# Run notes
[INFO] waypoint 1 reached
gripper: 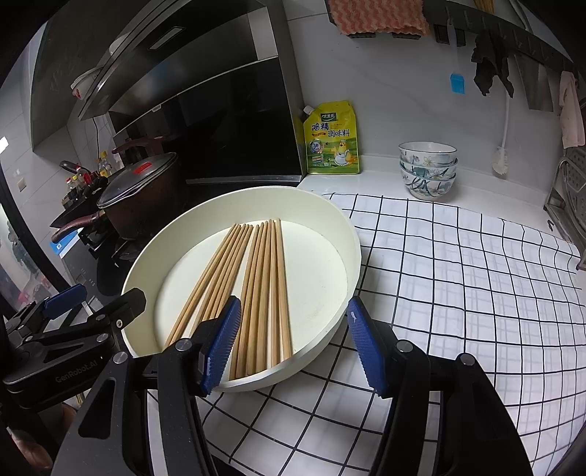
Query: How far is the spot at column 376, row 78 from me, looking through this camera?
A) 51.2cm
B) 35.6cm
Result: B) 35.6cm
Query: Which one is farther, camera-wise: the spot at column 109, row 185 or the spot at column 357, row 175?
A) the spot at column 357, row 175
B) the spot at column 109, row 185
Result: A) the spot at column 357, row 175
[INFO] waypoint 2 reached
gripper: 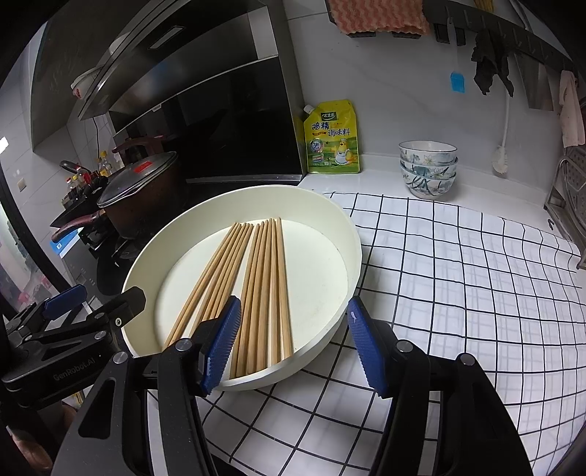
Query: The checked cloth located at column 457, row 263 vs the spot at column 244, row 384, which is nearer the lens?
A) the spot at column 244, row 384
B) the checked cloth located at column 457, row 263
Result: A) the spot at column 244, row 384
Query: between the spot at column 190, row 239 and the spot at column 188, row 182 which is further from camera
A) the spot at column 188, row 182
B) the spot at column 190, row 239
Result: A) the spot at column 188, row 182
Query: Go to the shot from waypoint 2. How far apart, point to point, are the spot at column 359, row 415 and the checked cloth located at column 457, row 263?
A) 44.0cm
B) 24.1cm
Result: B) 24.1cm
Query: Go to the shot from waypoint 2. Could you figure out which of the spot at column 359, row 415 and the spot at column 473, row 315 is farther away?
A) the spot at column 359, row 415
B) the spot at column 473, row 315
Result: B) the spot at column 473, row 315
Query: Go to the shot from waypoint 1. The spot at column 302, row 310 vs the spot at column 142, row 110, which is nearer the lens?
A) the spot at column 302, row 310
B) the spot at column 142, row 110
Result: A) the spot at column 302, row 310
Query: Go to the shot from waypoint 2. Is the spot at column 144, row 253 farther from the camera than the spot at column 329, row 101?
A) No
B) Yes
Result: A) No
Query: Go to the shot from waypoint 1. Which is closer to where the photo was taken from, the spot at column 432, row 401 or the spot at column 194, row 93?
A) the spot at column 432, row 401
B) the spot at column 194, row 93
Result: A) the spot at column 432, row 401
